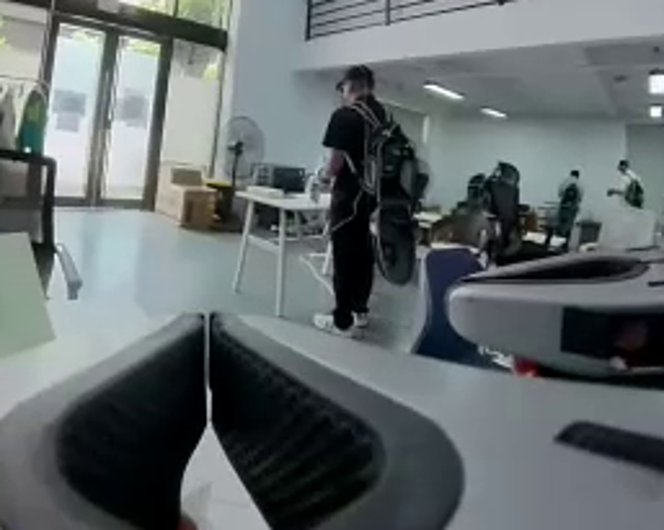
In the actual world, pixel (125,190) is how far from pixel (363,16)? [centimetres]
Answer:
489.1
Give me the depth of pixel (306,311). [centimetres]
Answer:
396.8
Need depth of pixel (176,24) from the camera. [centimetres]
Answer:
499.4
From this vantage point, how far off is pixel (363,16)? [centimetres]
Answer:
575.2
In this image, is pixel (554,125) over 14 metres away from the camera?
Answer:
No
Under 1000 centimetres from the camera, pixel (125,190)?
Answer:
Yes
